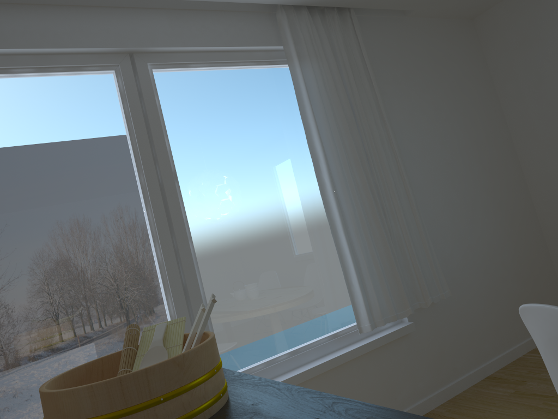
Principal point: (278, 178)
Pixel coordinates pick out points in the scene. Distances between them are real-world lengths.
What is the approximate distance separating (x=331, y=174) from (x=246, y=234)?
0.65 meters

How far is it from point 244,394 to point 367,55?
2774 mm

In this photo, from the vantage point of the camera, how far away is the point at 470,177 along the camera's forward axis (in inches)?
147

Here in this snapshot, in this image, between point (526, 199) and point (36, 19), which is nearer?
point (36, 19)

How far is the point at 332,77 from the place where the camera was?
3.21 meters

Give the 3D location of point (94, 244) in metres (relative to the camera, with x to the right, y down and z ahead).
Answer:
(-0.91, 0.32, 2.38)

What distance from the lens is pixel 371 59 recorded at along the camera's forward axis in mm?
3517

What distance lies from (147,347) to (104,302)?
1.27 m

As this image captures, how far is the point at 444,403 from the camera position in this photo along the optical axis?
3.06m

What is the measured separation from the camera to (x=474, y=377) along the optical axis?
10.7 ft

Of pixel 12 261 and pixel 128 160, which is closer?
pixel 12 261

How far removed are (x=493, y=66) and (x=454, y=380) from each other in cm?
259

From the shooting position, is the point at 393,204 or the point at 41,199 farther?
the point at 393,204

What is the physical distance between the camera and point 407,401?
9.69ft

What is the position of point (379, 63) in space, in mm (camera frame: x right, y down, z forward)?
(739, -848, 3545)

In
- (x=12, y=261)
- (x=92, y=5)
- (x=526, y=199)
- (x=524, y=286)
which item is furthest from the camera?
(x=526, y=199)

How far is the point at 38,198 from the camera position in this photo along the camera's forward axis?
7.57 ft

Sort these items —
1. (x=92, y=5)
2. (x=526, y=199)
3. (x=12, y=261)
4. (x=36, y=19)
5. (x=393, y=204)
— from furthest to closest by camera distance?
1. (x=526, y=199)
2. (x=393, y=204)
3. (x=92, y=5)
4. (x=36, y=19)
5. (x=12, y=261)

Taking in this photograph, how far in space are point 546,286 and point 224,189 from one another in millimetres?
2813

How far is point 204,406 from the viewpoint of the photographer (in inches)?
37.6

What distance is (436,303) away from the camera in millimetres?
3259

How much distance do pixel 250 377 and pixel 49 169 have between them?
1664 mm

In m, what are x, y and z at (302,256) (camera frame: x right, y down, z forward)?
(0.14, 0.47, 2.94)
